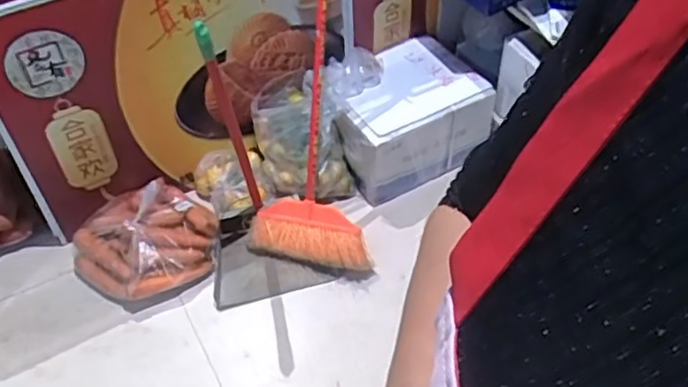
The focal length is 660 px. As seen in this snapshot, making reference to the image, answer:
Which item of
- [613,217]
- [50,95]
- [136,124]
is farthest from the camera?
[136,124]

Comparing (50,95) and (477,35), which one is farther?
(477,35)

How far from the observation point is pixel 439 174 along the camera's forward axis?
188.5 cm

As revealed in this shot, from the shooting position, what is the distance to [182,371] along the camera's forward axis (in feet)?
5.06

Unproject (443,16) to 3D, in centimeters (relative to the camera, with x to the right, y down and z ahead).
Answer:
(27.9, -49.5, 184.2)

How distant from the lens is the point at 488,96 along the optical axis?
1.73 metres

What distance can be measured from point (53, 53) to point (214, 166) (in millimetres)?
593

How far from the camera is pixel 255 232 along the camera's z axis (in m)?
1.76

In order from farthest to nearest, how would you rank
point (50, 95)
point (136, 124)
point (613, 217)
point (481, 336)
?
1. point (136, 124)
2. point (50, 95)
3. point (481, 336)
4. point (613, 217)

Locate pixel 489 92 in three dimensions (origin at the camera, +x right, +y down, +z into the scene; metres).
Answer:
(0.385, -0.265, 1.736)

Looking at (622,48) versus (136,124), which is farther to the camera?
(136,124)

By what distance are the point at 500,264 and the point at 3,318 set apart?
1.71 meters

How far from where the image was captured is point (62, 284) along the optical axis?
1.73m

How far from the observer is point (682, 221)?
19.2 cm

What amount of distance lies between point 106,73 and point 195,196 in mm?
482

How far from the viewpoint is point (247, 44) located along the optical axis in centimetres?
170.7

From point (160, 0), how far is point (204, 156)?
537mm

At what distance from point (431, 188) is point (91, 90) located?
947 millimetres

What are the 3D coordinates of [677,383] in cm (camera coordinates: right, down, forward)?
(9.3, 5.3, 18.3)

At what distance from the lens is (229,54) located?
1717 mm

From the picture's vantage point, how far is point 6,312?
167.6 centimetres

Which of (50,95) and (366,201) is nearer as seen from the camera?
(50,95)

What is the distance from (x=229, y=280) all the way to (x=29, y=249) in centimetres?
57.1
